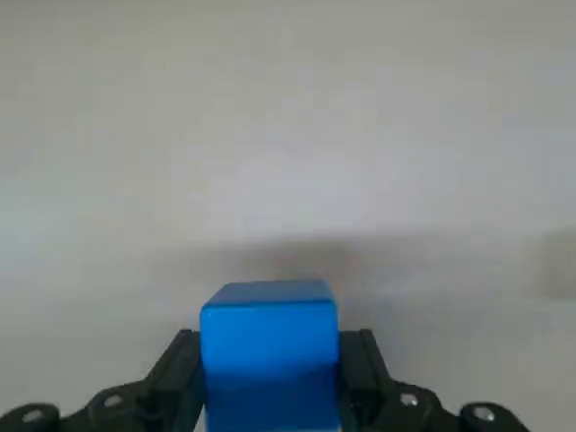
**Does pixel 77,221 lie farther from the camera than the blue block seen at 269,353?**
Yes

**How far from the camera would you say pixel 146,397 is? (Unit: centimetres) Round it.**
Maybe 10 cm.

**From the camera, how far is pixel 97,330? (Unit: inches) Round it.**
About 12 in.

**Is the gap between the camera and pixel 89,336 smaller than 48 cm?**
Yes

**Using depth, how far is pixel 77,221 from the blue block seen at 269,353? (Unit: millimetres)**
Somewhere around 240 mm.

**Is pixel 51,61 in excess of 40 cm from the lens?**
No

